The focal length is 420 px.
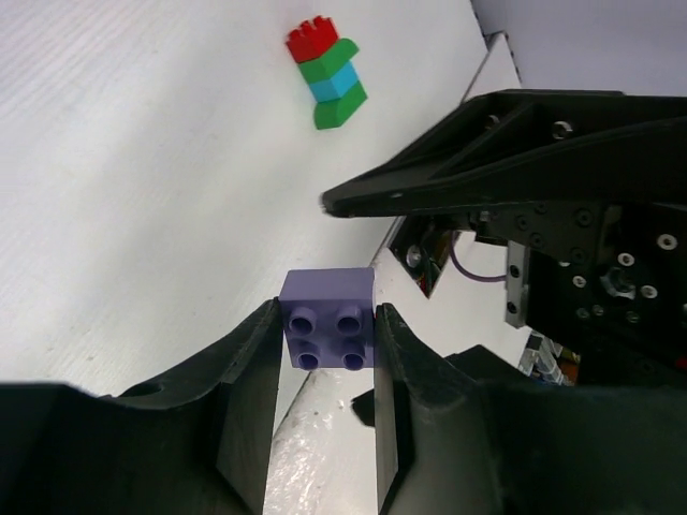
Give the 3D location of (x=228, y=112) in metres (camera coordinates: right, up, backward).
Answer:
(-0.087, 0.120, -0.329)

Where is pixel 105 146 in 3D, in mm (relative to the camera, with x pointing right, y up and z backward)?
(-152, 77, -271)

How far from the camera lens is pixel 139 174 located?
0.945ft

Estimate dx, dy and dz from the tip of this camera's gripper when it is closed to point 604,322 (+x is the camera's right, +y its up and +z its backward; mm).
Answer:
(109, -6, -12)

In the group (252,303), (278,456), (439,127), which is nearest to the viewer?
(439,127)

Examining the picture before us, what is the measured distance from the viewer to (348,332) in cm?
13.8

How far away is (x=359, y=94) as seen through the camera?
381 mm

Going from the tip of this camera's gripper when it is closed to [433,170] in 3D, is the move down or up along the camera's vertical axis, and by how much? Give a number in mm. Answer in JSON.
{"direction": "up", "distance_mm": 48}

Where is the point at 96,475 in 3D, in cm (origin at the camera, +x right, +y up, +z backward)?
(-2.5, -2.2, -4.3)

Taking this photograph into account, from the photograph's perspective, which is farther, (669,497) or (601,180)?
(601,180)

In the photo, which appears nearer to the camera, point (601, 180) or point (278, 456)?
point (601, 180)

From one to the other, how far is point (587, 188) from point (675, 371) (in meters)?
0.07

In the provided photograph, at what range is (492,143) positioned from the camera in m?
0.14

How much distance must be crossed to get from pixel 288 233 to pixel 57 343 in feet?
0.65

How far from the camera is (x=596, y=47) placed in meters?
0.57

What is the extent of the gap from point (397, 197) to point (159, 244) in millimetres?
229

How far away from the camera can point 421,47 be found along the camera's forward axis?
487 mm

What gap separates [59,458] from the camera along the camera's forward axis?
3.7 cm

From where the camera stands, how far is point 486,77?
0.60m

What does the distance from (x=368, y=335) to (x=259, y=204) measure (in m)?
0.24

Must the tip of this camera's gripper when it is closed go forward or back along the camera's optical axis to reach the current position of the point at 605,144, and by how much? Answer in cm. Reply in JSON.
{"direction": "back", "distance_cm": 4.2}

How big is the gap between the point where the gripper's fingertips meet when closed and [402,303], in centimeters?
38.6

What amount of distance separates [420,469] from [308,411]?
39.6 centimetres

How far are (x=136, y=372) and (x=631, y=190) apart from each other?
0.31 m

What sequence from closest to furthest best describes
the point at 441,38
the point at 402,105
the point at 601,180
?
1. the point at 601,180
2. the point at 402,105
3. the point at 441,38

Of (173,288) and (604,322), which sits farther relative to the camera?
(173,288)

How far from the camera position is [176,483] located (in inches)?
2.39
